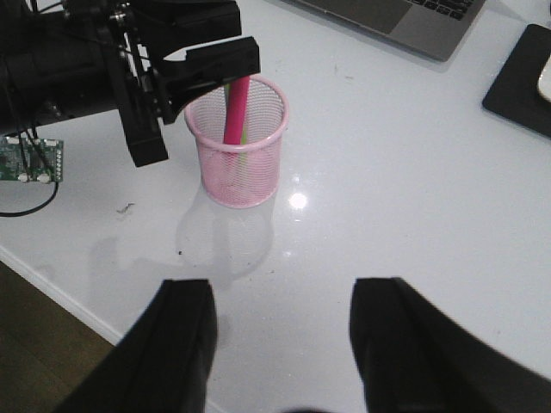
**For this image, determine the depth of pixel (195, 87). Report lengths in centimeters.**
Approximately 26.8 centimeters

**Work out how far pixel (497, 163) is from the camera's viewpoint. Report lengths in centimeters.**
Approximately 46.6 centimeters

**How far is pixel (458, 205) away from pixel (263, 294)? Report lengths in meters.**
Approximately 0.221 meters

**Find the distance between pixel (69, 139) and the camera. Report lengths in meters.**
Approximately 0.466 meters

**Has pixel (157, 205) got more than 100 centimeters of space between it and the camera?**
Nope

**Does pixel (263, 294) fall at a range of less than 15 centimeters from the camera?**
Nope

